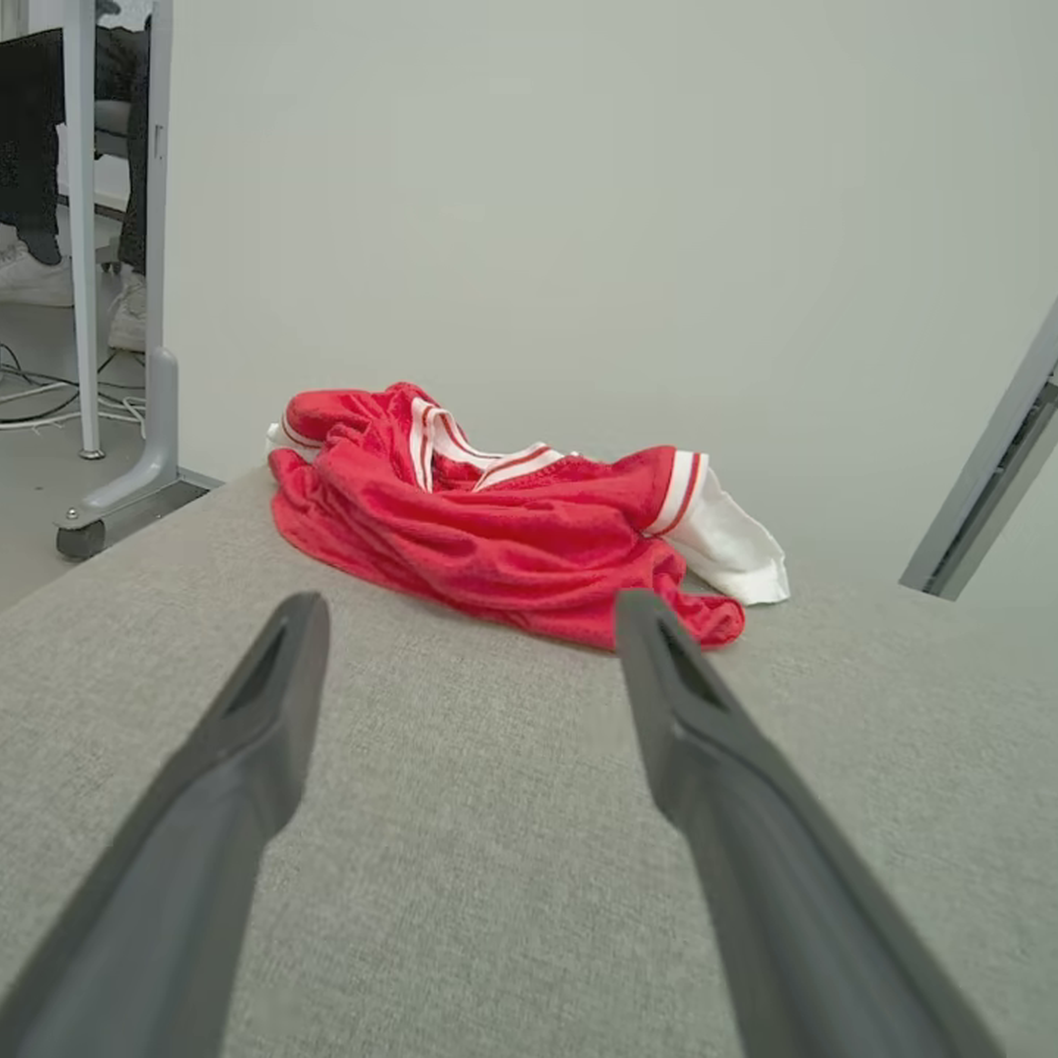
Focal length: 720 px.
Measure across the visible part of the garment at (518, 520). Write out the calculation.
Physical size ≈ 31.5 cm
Opposite edges: (266, 460), (787, 585)
Size in pixels = √((787 - 266)² + (585 - 460)²) = 536 px
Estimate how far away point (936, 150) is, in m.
0.653
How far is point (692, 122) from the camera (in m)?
0.703
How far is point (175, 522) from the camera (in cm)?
38.4
